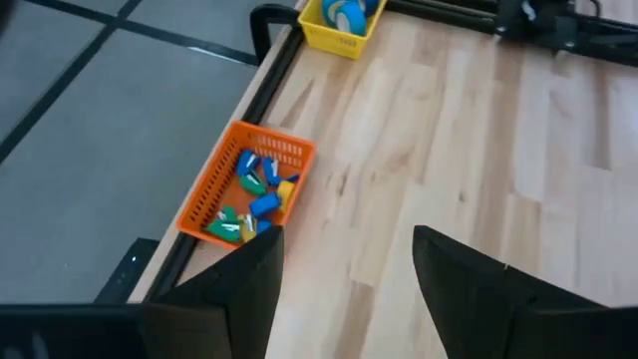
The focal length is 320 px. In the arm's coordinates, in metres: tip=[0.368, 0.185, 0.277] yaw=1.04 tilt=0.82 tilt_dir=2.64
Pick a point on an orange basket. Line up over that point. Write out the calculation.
Orange basket: at (217, 192)
Spot straight below the gripper: (339, 315)
Offset right in the image ≈ -0.150 m
Offset up in the image ≈ 0.141 m
Image right, in the arm's axes = (cos(yaw), sin(yaw)) = (cos(1.04), sin(1.04)) = (0.506, 0.862)
Image up, in the arm's axes = (-sin(yaw), cos(yaw)) = (-0.862, 0.506)
Move = offset right · image right + offset up · image up = -0.150 · (0.506, 0.862) + 0.141 · (-0.862, 0.506) = (-0.197, -0.058) m
New position = tip + move = (0.368, 0.185) + (-0.197, -0.058) = (0.171, 0.127) m
Distance to move = √((-0.197)² + (-0.058)²) = 0.205 m
Lined up to begin with (within 0.02 m)? 0.205 ≥ 0.02, so no
